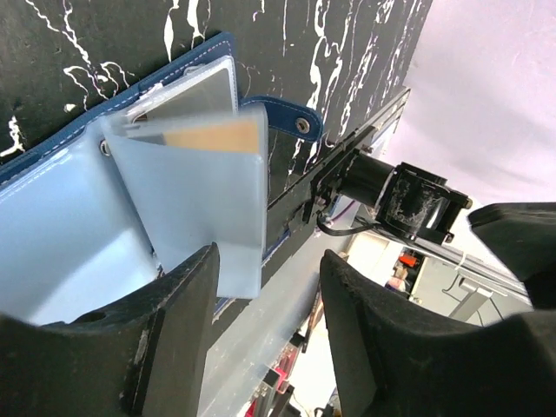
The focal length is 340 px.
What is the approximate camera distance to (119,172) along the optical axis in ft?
0.43

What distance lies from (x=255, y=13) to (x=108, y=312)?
6.31 inches

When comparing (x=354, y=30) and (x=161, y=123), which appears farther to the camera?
(x=354, y=30)

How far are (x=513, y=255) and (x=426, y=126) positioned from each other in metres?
0.56

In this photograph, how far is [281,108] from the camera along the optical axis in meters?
0.19

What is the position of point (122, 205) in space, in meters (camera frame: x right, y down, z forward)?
(-0.062, -0.002, 0.142)

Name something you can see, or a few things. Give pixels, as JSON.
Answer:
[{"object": "tan band", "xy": [213, 136]}]

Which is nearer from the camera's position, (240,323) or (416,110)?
(240,323)

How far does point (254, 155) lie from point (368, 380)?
0.07 meters

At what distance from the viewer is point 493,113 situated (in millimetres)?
578

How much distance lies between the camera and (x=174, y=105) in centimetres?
13.9

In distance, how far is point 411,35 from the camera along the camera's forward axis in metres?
0.49

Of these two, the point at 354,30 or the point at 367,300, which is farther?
the point at 354,30

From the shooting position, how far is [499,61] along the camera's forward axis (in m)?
0.53

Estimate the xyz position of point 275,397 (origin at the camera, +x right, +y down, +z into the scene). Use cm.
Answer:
(1.0, 47.5, 86.2)

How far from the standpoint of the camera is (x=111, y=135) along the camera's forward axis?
118 millimetres

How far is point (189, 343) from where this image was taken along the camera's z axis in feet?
0.33

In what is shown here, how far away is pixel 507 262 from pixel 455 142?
55.1 cm
